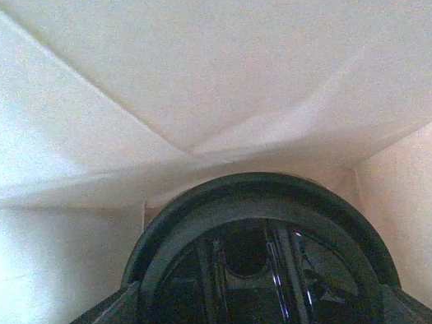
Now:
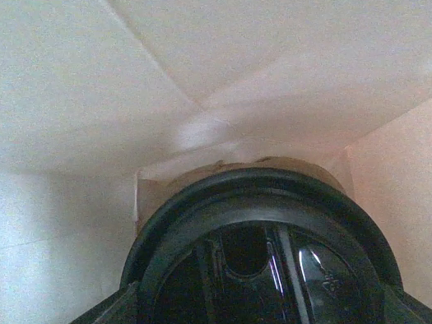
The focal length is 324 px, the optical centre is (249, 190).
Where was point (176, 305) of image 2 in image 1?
on the gripper
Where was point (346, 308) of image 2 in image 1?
on the gripper
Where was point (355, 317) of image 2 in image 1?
on the gripper
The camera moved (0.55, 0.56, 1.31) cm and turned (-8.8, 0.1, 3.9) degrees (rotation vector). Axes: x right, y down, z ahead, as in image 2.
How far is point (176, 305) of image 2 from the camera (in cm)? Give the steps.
In image 1: it moves with the camera, so can't triangulate
Depth ≈ 8.9 cm
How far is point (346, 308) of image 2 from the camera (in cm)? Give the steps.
In image 1: it moves with the camera, so can't triangulate
Depth ≈ 8.6 cm
